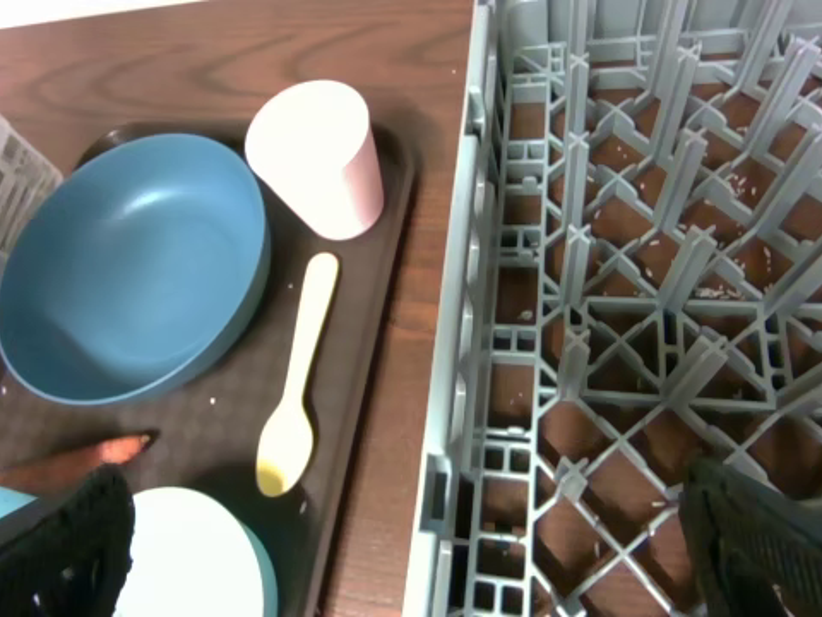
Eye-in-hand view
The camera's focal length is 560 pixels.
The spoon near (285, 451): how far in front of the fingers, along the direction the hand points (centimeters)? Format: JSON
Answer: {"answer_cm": 19.2}
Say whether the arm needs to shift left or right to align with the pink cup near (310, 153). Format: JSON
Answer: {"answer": "left"}
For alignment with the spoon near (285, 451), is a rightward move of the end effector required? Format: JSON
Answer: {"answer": false}
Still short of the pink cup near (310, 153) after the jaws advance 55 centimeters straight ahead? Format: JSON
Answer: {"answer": false}
